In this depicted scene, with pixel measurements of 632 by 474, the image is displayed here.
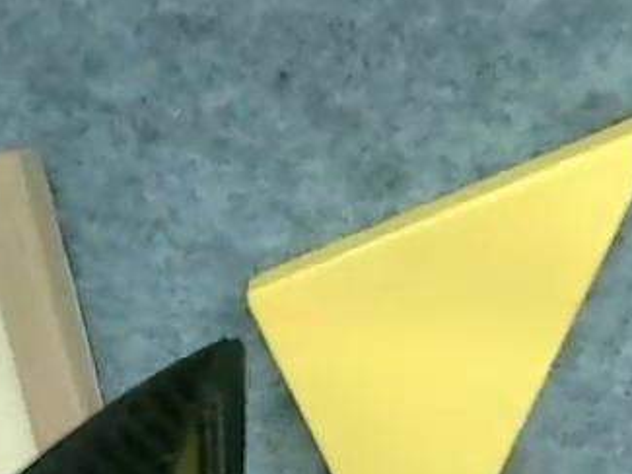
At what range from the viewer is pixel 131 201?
145mm

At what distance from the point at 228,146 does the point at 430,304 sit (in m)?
0.041

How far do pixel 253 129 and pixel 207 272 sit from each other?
0.026 meters

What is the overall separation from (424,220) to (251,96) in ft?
0.110

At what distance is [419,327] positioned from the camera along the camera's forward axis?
13.8cm

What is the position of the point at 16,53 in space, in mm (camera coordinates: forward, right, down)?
(139, -48, -29)

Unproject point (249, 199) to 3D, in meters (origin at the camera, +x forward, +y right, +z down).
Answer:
(0.143, -0.011, -0.006)

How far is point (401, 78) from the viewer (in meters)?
0.136

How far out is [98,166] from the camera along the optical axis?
14.3cm

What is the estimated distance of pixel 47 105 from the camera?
0.141m

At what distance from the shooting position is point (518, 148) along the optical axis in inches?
5.43

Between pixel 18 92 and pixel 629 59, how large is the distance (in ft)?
0.315

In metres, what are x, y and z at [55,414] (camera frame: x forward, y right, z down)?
(0.146, -0.043, 0.029)

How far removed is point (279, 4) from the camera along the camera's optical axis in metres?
0.134

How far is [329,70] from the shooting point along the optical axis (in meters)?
0.136

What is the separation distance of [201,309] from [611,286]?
6.8 cm

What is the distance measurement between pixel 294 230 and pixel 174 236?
20mm

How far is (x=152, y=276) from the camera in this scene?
0.486ft
